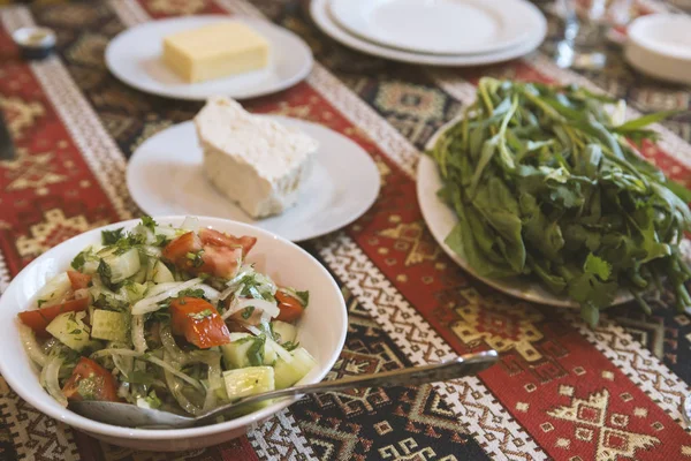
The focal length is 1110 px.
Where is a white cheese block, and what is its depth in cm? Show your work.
Location: (252, 157)
Edge pixels: (199, 112), (297, 196)
Apparent size = √((297 - 199)² + (196 - 112)²) = 129 px
Physical size ≈ 8.8 cm
Depth = focal length × physical size / apparent size = 1110 × 8.8 / 129 = 75.7 cm
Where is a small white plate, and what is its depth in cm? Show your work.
Location: (196, 195)
Edge pixels: (127, 174), (378, 190)
Apparent size = √((378 - 127)² + (190 - 174)²) = 252 px
Physical size ≈ 17.7 cm
Depth = focal length × physical size / apparent size = 1110 × 17.7 / 252 = 78.0 cm
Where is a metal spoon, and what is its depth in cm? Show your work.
Location: (311, 388)
Edge pixels: (73, 409), (498, 357)
Apparent size = √((498 - 73)² + (409 - 357)²) = 428 px
Physical size ≈ 21.9 cm
Depth = focal length × physical size / apparent size = 1110 × 21.9 / 428 = 56.8 cm
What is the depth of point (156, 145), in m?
0.810
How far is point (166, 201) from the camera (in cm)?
75.8
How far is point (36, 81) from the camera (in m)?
0.928
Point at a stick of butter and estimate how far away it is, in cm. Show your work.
Location: (215, 51)
Edge pixels: (164, 55), (268, 46)
Apparent size = √((268 - 164)² + (55 - 46)²) = 104 px
Physical size ≈ 8.7 cm
Depth = focal length × physical size / apparent size = 1110 × 8.7 / 104 = 92.9 cm
